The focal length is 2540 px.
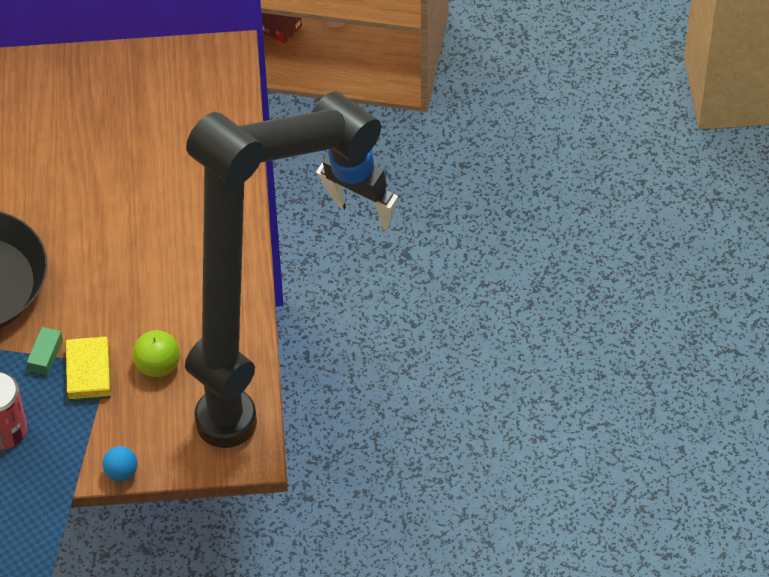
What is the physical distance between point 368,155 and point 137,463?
592 millimetres

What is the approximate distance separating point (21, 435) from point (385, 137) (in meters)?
1.602

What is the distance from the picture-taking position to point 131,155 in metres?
4.190

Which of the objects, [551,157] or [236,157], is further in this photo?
[551,157]

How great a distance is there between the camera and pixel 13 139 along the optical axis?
4.213 meters

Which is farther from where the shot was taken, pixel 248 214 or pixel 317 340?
pixel 317 340

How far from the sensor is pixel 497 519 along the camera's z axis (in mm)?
4711

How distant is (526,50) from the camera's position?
17.680 feet

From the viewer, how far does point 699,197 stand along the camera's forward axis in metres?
5.151

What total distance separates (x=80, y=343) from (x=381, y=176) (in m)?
0.583

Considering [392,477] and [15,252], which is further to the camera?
[392,477]

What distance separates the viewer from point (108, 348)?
394.2 centimetres

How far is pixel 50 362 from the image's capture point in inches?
154.75

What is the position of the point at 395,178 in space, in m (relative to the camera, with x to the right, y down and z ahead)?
(0.022, -0.225, 5.190)

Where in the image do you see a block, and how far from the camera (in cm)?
[44, 351], 392.9 cm

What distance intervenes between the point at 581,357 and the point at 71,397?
4.407ft

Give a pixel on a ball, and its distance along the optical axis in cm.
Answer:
(119, 463), 378.0 cm

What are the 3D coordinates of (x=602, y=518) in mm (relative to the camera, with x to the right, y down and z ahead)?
(404, 425, 4710)

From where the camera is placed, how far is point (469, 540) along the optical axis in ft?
15.373
